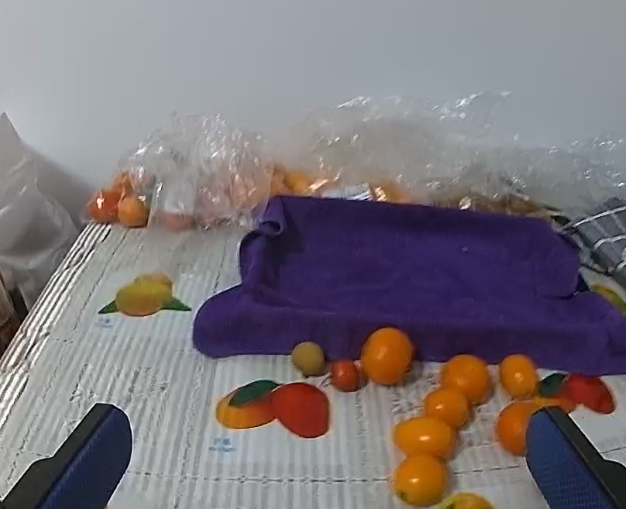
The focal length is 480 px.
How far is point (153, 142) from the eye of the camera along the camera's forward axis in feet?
1.735

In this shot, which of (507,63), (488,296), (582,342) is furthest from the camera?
(507,63)

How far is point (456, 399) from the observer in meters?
0.311

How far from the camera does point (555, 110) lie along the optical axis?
604 mm

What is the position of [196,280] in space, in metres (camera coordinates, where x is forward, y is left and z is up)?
(0.461, 0.115, -0.025)

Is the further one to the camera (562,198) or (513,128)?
(562,198)

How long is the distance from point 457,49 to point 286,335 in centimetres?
44.0

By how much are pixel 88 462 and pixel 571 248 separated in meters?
0.574

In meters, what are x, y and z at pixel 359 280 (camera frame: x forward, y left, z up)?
(0.464, -0.046, -0.026)

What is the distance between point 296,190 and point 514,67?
1.131ft

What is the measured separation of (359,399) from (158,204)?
0.318m

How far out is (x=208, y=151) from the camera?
532 mm

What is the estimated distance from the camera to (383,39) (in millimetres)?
566

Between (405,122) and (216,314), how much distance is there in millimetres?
354

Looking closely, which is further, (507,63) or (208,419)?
(507,63)

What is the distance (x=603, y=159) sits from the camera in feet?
1.724

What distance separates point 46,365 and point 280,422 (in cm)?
20.4

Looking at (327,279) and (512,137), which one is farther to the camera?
(512,137)

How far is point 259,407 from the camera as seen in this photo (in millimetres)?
332

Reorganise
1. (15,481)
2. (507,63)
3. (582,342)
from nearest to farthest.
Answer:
1. (15,481)
2. (582,342)
3. (507,63)

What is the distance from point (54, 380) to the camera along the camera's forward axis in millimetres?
335

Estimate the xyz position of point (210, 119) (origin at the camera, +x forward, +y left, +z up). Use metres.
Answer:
(0.542, 0.122, 0.160)

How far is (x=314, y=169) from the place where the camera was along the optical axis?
1.846 feet
